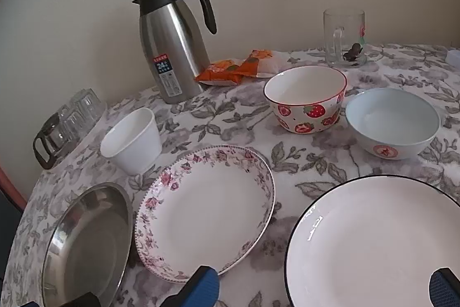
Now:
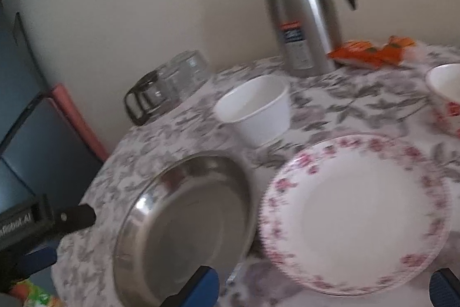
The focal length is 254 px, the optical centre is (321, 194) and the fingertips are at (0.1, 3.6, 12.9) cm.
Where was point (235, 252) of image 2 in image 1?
[125, 266]
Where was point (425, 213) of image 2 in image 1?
[261, 205]
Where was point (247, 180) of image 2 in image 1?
[126, 204]
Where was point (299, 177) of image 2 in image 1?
[163, 194]
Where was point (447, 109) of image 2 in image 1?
[279, 110]
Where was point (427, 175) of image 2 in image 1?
[260, 173]
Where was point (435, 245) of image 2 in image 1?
[262, 230]
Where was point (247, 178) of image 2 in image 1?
[126, 202]
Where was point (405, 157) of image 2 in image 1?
[244, 161]
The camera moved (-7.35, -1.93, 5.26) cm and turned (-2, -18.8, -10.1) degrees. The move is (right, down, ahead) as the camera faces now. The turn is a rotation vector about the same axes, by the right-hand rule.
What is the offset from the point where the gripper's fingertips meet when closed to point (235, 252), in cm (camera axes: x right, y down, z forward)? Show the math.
In image 1: (125, 266)
Lens distortion: too large to triangulate
Depth ~ 25.5 cm
Right of the camera ~ -9.2 cm
Down from the camera ~ 6.2 cm
From the fingertips = (right, down, depth) - fingertips = (-9.2, 6.2, 25.5) - (0.1, 3.6, 12.9) = (-9.3, 2.6, 12.6) cm
Is that point where the fingertips would close? no
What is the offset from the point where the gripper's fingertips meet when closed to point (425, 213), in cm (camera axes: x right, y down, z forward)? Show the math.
In image 1: (261, 205)
Lens distortion: too large to triangulate
Depth ~ 22.3 cm
Right of the camera ~ 9.6 cm
Down from the camera ~ 1.8 cm
From the fingertips = (right, down, depth) - fingertips = (9.6, 1.8, 22.3) - (0.1, 3.6, 12.9) = (9.5, -1.8, 9.4) cm
Is that point where the fingertips would close? no
